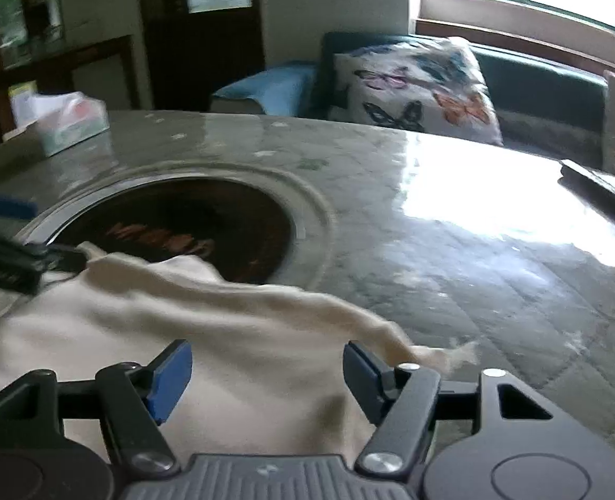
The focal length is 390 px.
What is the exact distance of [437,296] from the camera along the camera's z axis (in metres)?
0.257

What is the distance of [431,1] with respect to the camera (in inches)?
77.49

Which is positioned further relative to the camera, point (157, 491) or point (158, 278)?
point (158, 278)

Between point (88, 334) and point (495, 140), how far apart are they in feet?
5.091

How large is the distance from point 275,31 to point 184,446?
2137mm

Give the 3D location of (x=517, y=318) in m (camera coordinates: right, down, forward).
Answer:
(0.144, 0.045, 0.237)

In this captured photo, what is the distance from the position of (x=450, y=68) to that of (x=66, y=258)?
157.6 centimetres

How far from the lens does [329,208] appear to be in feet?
1.163

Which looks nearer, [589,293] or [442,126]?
[589,293]

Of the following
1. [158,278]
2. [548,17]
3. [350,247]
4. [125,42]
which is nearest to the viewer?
[158,278]

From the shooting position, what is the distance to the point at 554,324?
0.752 ft

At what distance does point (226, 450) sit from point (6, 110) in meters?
4.583

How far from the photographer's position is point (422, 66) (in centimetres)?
142.3

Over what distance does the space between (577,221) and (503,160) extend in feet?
0.485

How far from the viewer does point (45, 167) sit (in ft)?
1.555

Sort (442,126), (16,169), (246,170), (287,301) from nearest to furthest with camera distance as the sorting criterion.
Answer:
1. (287,301)
2. (246,170)
3. (16,169)
4. (442,126)

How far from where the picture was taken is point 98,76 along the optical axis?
2.347 meters

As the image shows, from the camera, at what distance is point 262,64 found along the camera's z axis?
2051 mm

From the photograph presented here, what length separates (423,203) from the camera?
0.364m

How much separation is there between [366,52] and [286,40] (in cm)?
59.6

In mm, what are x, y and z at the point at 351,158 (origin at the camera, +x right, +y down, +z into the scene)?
(53, -107, 451)

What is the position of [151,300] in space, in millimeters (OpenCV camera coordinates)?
(-96, 31, 229)
